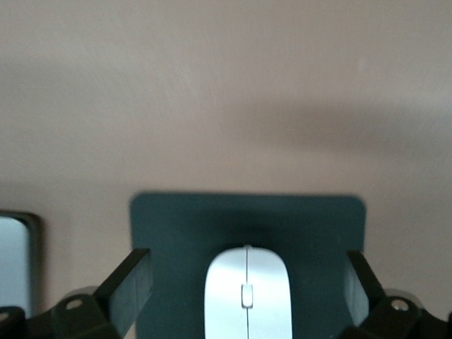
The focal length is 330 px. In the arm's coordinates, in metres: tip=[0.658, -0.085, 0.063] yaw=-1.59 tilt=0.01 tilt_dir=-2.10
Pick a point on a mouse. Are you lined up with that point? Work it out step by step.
Mouse: at (247, 293)
Spot straight below the gripper: (252, 225)
Gap right in the picture ≈ -0.003 m
Gap up in the picture ≈ -0.038 m
Picture right, in the arm's axes = (cos(yaw), sin(yaw)) = (cos(-1.59), sin(-1.59)) = (-0.019, -1.000)
Picture up, in the arm's axes = (-sin(yaw), cos(yaw)) = (1.000, -0.019)
Move = gap right * picture right + gap up * picture up = -0.003 * (-0.019, -1.000) + (-0.038) * (1.000, -0.019) = (-0.038, 0.004) m
Goal = tip + move = (0.658, -0.085) + (-0.038, 0.004) = (0.620, -0.081) m
Length of the move = sqrt((-0.038)^2 + 0.004^2) = 0.038 m
Lined up (within 0.02 m)? 0.038 >= 0.02, so no
